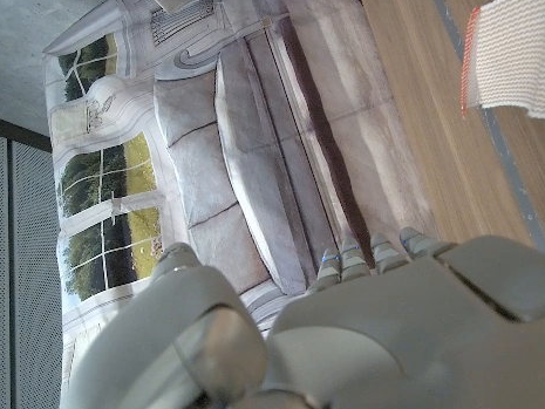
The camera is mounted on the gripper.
Along the camera's viewing axis, pixel (338, 147) is 21 inches out.
Pixel (219, 234) sits deeper in the scene than pixel (420, 99), by 8 inches.
Seen from the camera, pixel (54, 120) lies at a depth of 33 inches.
Pixel (86, 14) lies at roughly 36 inches from the camera.
